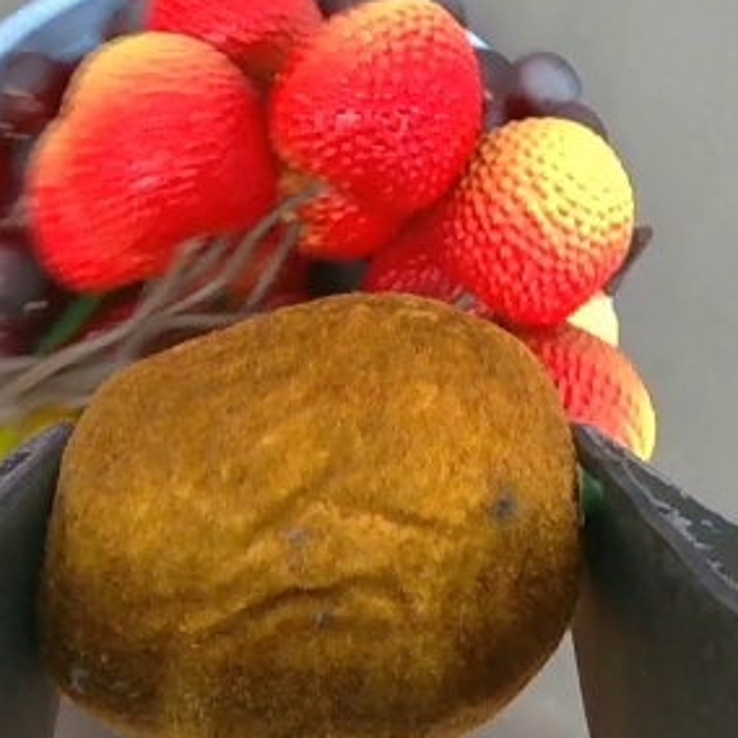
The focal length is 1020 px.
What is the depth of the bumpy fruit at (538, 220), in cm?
19.3
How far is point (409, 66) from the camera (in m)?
0.175
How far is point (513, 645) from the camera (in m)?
0.108
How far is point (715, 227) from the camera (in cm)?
32.4
